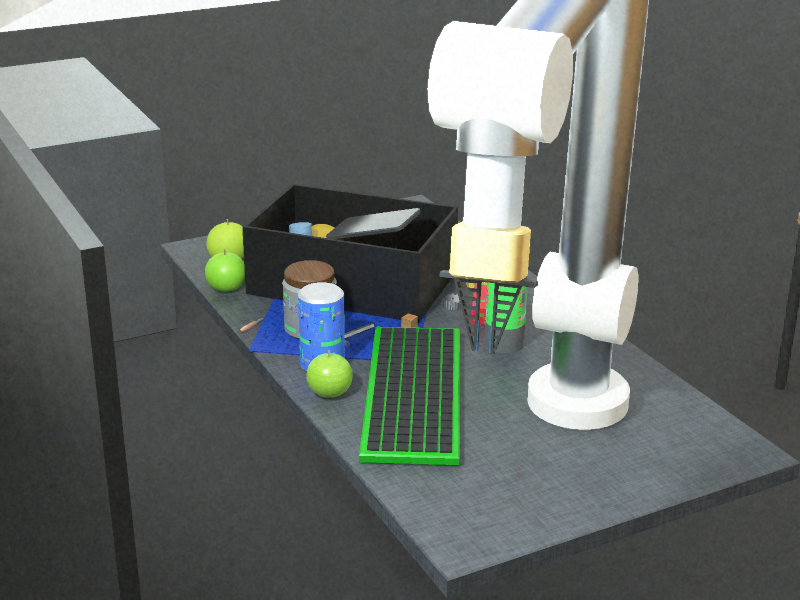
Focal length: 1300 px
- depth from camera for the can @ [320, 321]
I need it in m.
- ~1.85 meters
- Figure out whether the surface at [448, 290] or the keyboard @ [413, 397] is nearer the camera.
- The keyboard @ [413, 397]
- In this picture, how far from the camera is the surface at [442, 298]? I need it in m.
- ~2.09 meters
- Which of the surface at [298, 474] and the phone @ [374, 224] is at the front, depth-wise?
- The phone @ [374, 224]
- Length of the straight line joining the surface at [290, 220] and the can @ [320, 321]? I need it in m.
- ~0.44 meters
